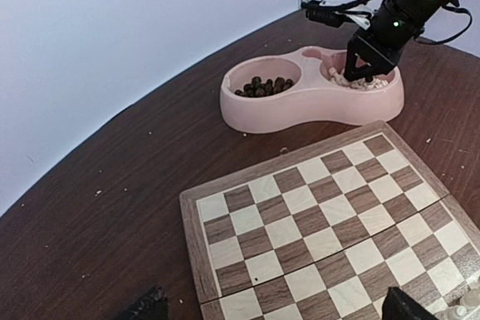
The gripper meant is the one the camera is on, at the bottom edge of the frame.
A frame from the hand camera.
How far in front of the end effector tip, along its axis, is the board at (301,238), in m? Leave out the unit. 0.149
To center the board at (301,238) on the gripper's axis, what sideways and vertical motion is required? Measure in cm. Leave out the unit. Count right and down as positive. (2.5, 9.3)
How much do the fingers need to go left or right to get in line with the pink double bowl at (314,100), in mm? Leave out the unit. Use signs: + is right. 54
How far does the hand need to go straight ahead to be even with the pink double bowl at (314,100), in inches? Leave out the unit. 13.2
